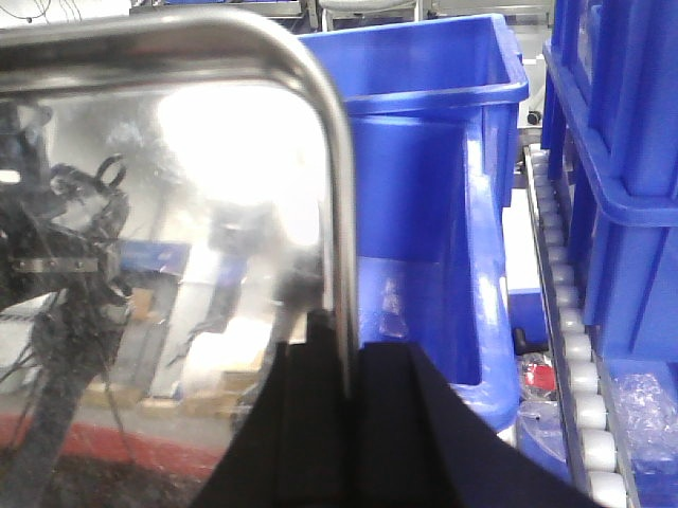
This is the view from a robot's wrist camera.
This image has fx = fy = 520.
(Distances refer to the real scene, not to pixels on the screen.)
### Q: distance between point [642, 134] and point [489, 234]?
12.2 cm

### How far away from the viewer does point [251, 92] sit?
14.6 cm

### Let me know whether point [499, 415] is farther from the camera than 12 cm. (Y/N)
Y

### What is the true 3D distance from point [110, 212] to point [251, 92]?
6.4 cm

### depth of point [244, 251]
16.4 cm

